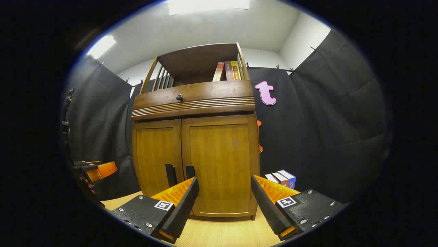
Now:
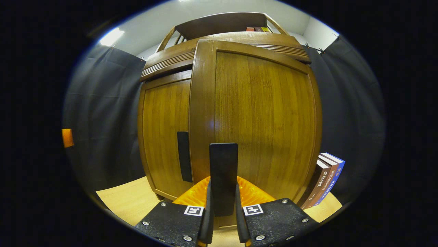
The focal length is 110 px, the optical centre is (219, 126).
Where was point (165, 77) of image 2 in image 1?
[152, 122]
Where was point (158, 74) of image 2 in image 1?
[146, 119]
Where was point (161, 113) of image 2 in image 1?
[152, 149]
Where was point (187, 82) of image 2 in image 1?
[168, 129]
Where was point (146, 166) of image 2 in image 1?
[142, 184]
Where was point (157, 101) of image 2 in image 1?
[148, 140]
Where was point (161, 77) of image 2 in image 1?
[149, 121]
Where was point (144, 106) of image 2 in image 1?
[138, 142]
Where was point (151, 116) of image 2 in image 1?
[144, 150]
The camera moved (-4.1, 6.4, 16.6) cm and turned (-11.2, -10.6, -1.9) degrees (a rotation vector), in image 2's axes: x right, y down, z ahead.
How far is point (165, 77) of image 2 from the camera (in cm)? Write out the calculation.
Same point in image 1: (152, 122)
Lens distortion: too large to triangulate
Depth: about 28.9 cm
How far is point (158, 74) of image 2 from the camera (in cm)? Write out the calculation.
Same point in image 1: (146, 119)
Lens distortion: too large to triangulate
Depth: about 28.2 cm
